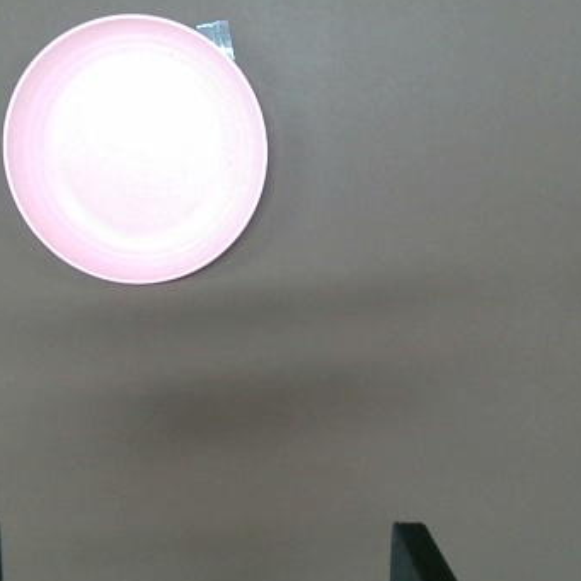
Which side edge of the image is the pink plate near x=135, y=130 close to, right or left? Format: JSON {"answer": "left"}
Scanning the photo from its left edge to its right, does the centre come after or before the pink plate near x=135, y=130? Format: JSON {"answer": "after"}
